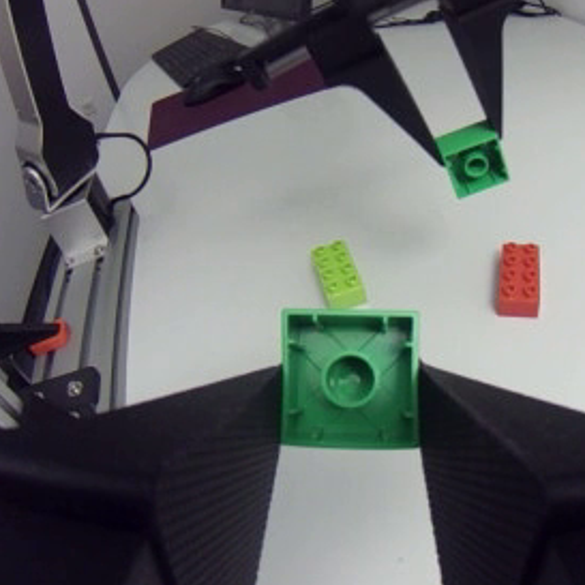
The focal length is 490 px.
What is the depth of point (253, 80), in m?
0.223
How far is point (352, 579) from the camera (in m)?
0.231
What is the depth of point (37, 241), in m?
1.876
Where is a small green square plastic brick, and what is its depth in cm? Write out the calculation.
Location: (348, 367)
Edges: (349, 446), (352, 311)
Apparent size = sqrt((352 - 349)**2 + (446 - 311)**2) = 135 px
True size ~ 3.1 cm
Distance from the camera = focal length * true size / apparent size = 490 * 3.1 / 135 = 11.3 cm
